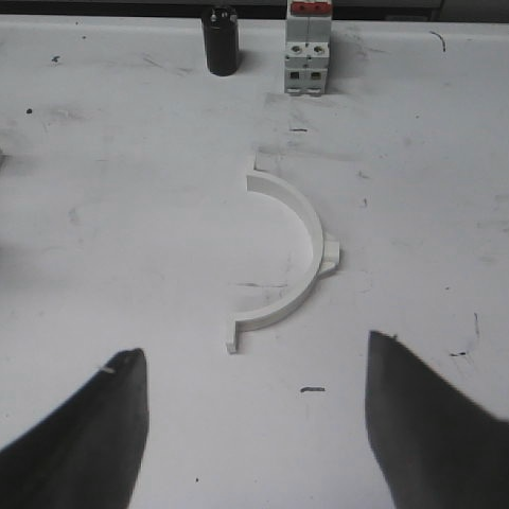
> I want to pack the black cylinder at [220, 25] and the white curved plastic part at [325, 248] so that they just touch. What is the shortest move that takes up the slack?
11.4 centimeters.
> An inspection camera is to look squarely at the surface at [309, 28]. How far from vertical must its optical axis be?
88 deg.
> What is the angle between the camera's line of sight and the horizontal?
62 deg.
